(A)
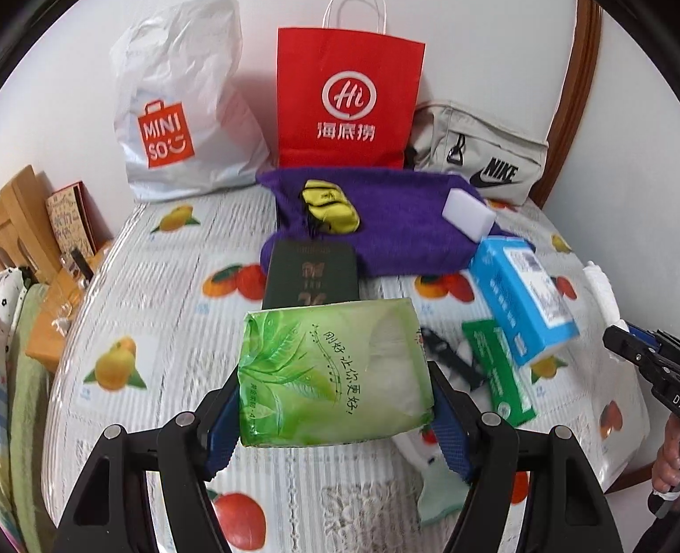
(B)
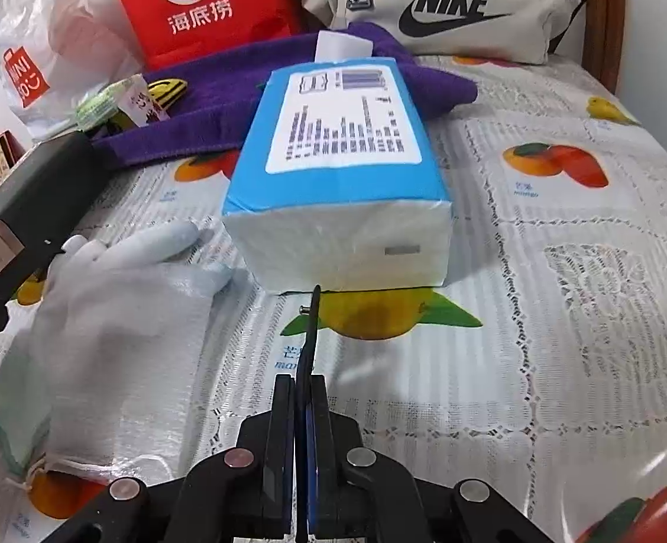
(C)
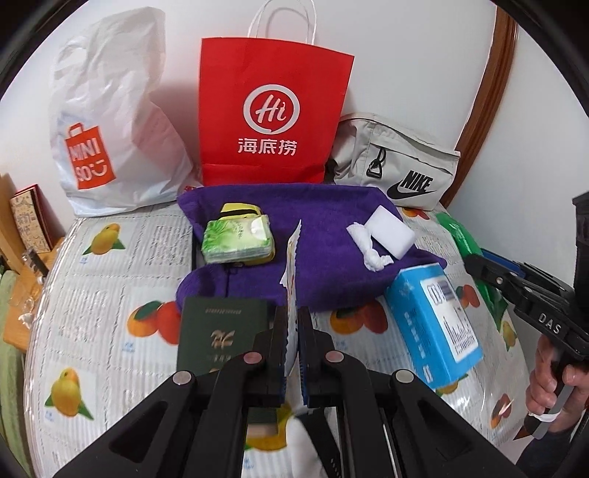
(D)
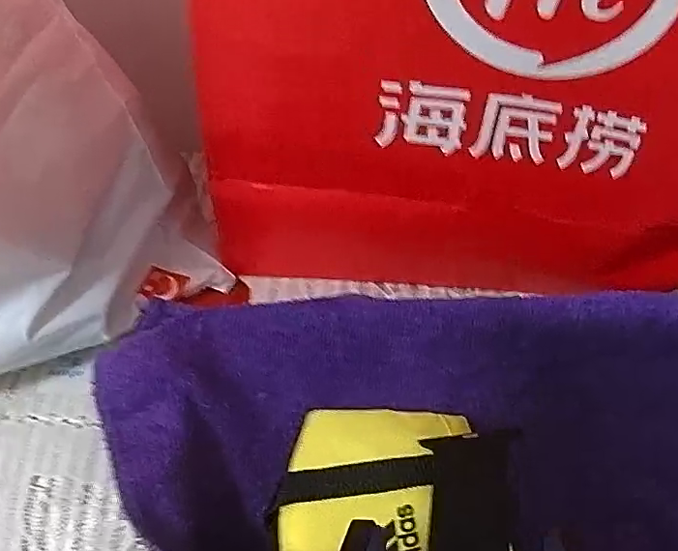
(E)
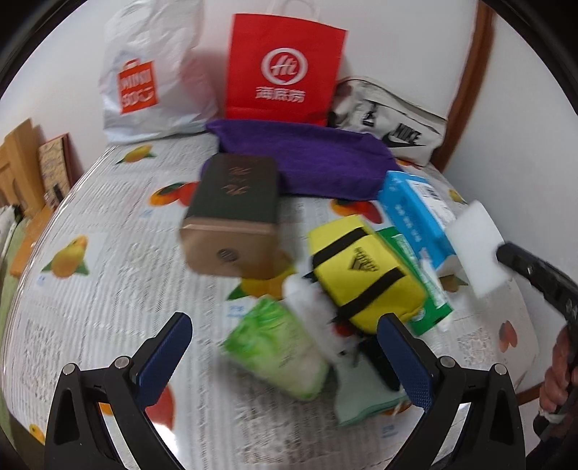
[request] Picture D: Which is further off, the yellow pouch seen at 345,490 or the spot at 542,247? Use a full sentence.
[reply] Between the yellow pouch seen at 345,490 and the spot at 542,247, the more distant from the lens is the spot at 542,247.
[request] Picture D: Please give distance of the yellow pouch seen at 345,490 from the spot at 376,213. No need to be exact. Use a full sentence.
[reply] The distance of the yellow pouch seen at 345,490 from the spot at 376,213 is about 11 cm.
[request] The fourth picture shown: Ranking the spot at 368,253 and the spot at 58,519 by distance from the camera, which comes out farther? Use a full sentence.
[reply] Of the spot at 368,253 and the spot at 58,519, the one with the larger depth is the spot at 368,253.
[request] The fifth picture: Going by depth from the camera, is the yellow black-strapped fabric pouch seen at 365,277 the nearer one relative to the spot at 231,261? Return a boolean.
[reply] True
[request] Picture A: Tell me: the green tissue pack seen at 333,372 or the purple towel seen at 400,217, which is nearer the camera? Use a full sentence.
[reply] From the camera's viewpoint, the closer of the green tissue pack seen at 333,372 and the purple towel seen at 400,217 is the green tissue pack.
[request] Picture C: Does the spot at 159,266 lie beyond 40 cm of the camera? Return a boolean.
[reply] False
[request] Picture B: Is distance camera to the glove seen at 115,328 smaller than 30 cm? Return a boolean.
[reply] True
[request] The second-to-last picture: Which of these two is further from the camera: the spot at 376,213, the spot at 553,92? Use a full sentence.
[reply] In terms of distance to the camera, between the spot at 376,213 and the spot at 553,92 the larger belongs to the spot at 376,213.
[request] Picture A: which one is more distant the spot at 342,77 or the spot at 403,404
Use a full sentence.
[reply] Looking at the spot at 342,77 and the spot at 403,404, the one further back is the spot at 342,77.
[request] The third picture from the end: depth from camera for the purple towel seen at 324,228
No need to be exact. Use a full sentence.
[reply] The range from the camera to the purple towel seen at 324,228 is 36 cm.
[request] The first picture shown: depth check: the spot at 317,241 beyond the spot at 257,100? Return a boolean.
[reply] False
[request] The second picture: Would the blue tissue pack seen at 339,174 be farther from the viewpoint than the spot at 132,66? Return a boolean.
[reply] False
